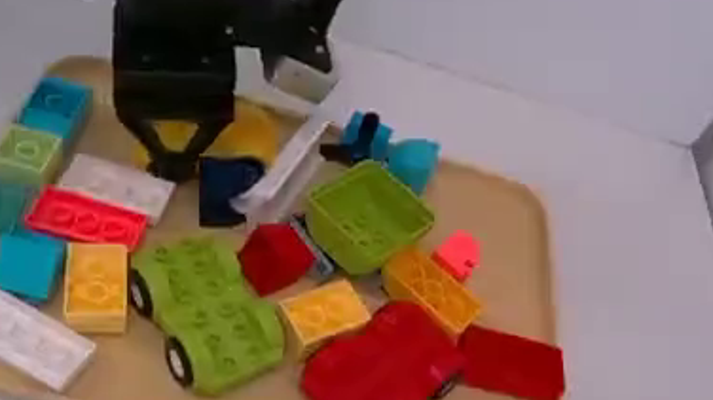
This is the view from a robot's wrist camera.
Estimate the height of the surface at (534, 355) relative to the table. Roughly 1.0 in.
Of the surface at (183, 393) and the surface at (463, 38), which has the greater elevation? The surface at (463, 38).
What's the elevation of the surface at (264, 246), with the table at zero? Roughly 1.1 in.
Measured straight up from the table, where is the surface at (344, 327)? Roughly 1.0 in.
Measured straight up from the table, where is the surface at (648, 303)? Roughly 0.0 in.
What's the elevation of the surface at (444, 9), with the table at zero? Roughly 2.2 in.
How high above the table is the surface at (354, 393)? Roughly 1.2 in.
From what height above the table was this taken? Roughly 14.8 in.
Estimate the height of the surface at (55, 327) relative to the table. Roughly 0.6 in.
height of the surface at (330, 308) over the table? Roughly 1.0 in.
